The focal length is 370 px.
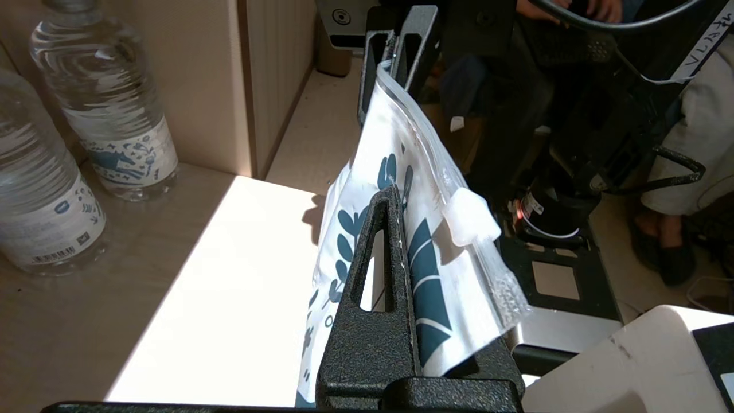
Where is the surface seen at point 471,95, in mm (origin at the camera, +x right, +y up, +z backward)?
(362, 420, -1340)

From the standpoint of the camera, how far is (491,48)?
0.206 metres

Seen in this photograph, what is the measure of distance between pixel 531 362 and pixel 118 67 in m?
0.487

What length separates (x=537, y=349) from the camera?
1.408 ft

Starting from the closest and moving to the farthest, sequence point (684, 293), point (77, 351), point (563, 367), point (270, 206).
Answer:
point (77, 351) < point (563, 367) < point (270, 206) < point (684, 293)

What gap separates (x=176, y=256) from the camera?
0.328 m

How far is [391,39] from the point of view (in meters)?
0.197

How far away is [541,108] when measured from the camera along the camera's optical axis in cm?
118.4

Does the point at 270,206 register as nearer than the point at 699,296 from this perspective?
Yes

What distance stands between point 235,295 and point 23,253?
5.94 inches

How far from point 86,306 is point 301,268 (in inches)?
6.66

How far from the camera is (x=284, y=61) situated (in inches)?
53.34

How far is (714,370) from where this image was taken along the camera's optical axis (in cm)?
19.0

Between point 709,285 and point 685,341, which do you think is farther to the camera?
point 709,285

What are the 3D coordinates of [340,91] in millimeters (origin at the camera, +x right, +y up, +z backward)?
(-148, 612, -1887)

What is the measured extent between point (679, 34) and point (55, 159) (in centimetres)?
49.6

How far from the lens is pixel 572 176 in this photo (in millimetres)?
470
